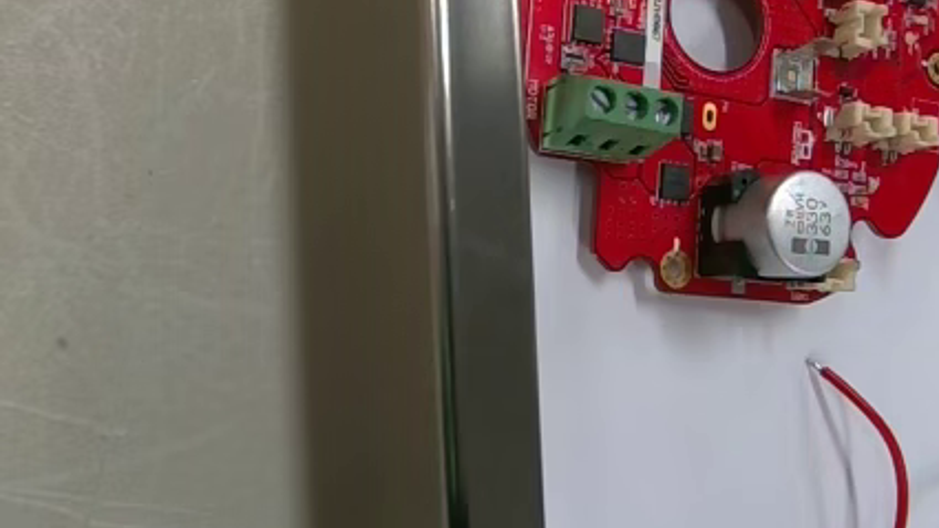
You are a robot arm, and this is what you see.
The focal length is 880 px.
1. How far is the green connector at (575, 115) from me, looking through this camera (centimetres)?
Around 11.6 cm
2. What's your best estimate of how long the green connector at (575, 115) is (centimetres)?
Around 1.9 cm
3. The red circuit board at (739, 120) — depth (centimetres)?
Around 13.9 cm
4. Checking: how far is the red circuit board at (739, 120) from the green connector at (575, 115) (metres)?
Around 0.036 m
